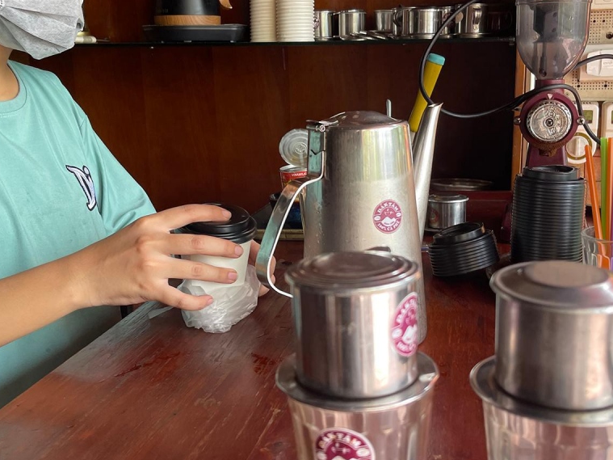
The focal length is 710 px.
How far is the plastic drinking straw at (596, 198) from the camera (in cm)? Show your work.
Edges: (587, 146), (600, 239)
True size ~ 11.8 cm
Size in the image = sqrt((600 - 587)**2 + (239 - 146)**2) = 94 px
Depth = focal length * true size / size in the image = 710 * 11.8 / 94 = 89.1 cm
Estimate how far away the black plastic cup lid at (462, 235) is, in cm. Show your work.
Edges: (432, 241), (485, 227)
True size ~ 9.1 cm
Size in the image = sqrt((485 - 432)**2 + (241 - 227)**2) = 55 px
Depth = focal length * true size / size in the image = 710 * 9.1 / 55 = 117.5 cm
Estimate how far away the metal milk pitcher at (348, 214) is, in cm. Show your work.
Edges: (288, 132), (421, 341)
True size ~ 29.1 cm
Size in the image = sqrt((421 - 288)**2 + (341 - 132)**2) = 248 px
Depth = focal length * true size / size in the image = 710 * 29.1 / 248 = 83.3 cm
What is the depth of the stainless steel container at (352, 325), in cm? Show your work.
Edges: (352, 251), (352, 399)
True size ~ 9.4 cm
Size in the image = 399 - 251 = 148 px
Depth = focal length * true size / size in the image = 710 * 9.4 / 148 = 45.1 cm
